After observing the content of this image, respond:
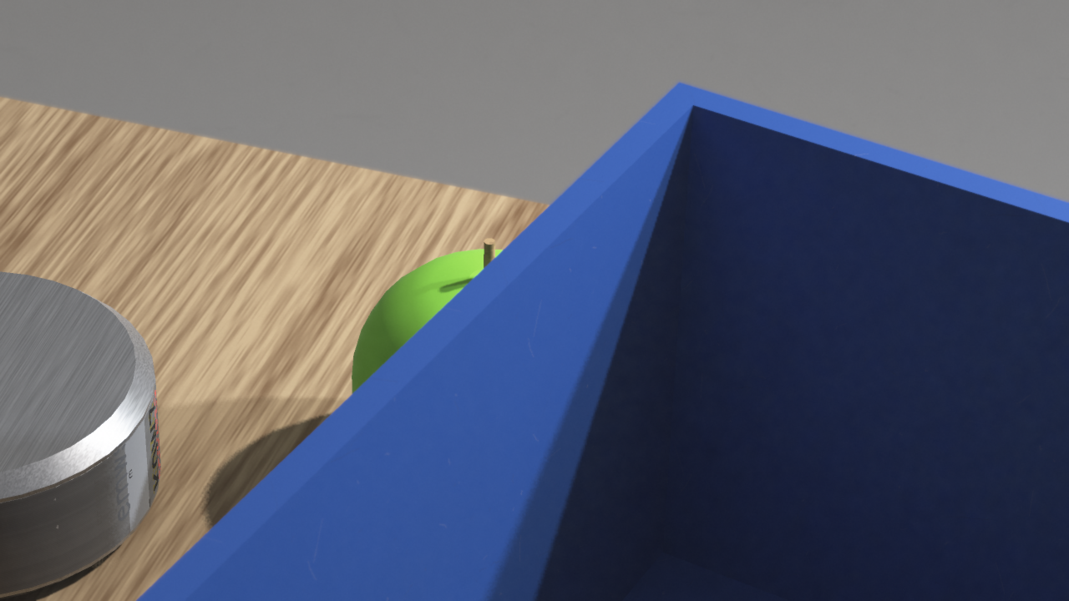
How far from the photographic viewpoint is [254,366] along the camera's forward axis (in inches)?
27.81

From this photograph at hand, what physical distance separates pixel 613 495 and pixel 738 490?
3.3 cm

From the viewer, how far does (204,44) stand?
2222 mm

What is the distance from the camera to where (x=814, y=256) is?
1.919ft

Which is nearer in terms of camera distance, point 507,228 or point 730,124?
point 730,124

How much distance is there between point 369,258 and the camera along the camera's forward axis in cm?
74.5

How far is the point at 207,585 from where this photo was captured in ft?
1.511

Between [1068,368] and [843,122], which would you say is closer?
[1068,368]

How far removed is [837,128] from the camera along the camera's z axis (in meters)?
2.147

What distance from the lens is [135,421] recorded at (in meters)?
0.636

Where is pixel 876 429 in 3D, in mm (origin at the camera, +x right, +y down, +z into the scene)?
(71, 27, 599)

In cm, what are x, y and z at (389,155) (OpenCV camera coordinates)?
(-10.5, -10.5, 210.0)

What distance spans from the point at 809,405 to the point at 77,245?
0.228 meters

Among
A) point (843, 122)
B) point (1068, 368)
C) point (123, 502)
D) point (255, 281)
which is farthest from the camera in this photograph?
point (843, 122)

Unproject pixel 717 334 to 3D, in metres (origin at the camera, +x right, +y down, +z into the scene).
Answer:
(0.038, 0.007, 0.608)

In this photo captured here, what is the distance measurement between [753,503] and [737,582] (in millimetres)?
23

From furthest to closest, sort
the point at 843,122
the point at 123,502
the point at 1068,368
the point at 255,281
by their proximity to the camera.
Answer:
the point at 843,122 → the point at 255,281 → the point at 123,502 → the point at 1068,368

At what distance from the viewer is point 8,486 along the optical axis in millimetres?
615

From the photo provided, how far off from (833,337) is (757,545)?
62mm

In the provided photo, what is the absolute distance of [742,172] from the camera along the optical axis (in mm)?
583

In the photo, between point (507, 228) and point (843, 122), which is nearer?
point (507, 228)

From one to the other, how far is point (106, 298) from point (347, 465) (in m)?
0.249

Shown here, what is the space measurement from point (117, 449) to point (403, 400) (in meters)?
0.144
